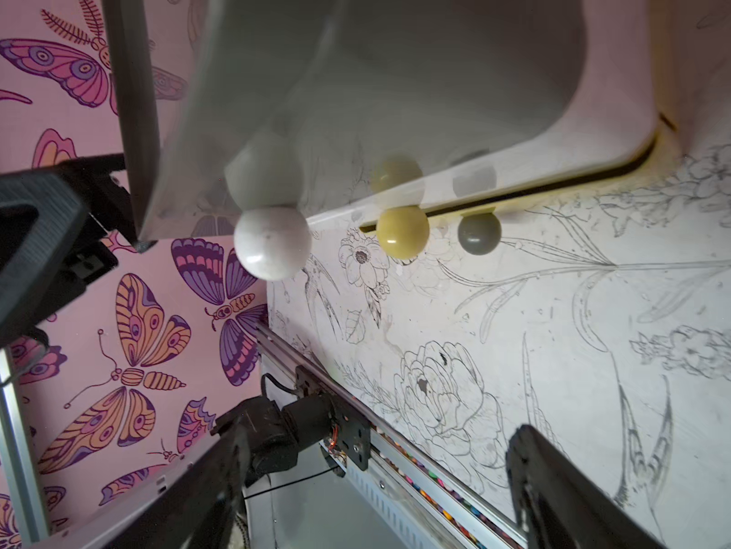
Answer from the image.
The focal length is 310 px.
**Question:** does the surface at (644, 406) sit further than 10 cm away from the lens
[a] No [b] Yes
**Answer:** [b] Yes

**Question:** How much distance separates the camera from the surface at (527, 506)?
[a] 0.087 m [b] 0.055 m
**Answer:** [a] 0.087 m

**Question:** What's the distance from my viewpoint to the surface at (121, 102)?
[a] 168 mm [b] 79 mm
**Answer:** [a] 168 mm

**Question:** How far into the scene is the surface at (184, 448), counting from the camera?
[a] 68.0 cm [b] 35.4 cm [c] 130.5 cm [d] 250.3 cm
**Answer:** [a] 68.0 cm

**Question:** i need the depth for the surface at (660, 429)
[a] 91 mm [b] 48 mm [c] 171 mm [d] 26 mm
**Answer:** [c] 171 mm

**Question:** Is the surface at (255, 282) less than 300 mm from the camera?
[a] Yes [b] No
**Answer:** [b] No

